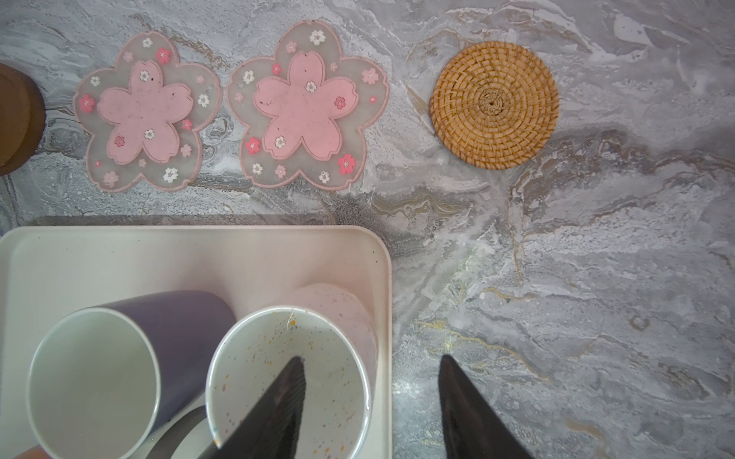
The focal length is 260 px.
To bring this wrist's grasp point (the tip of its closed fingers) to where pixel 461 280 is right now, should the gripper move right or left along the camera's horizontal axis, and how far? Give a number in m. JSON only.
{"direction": "right", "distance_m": 0.081}

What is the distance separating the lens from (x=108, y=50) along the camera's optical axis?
0.868 ft

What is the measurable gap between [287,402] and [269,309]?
0.064 m

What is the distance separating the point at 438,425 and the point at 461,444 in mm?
190

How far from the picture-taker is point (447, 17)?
239 mm

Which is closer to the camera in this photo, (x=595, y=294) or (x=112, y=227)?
(x=595, y=294)

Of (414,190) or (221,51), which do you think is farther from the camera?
(221,51)

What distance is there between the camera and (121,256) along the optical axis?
24.6 cm

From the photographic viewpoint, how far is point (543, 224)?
221 millimetres

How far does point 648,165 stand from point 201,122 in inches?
15.82

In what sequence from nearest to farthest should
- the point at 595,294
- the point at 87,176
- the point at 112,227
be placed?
the point at 595,294
the point at 112,227
the point at 87,176

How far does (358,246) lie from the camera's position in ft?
0.749

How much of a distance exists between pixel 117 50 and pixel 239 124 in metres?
0.154

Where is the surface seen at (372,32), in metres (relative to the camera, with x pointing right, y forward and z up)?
(0.003, 0.244, 0.169)

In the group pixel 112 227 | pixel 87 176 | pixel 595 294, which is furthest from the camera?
pixel 87 176

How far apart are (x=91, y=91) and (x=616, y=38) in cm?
50.0

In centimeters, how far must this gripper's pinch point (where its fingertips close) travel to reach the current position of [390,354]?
13.0

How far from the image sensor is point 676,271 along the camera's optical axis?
0.211 meters

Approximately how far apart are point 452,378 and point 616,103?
27.6cm

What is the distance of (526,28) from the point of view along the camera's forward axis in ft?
0.764

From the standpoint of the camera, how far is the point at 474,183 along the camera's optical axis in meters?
0.228

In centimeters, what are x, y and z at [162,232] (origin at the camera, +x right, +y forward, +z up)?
(-19.4, 24.3, -0.8)

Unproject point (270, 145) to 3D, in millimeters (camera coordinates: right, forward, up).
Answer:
(-93, 243, 69)

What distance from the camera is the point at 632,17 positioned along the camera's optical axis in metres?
0.226

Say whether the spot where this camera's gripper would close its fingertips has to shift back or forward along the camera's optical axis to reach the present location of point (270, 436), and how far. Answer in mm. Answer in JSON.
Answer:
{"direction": "back", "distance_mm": 25}

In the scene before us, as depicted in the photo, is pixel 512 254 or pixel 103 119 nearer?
pixel 512 254

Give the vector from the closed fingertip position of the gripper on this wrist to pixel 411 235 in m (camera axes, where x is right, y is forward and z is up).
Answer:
(0.039, 0.135, 0.040)
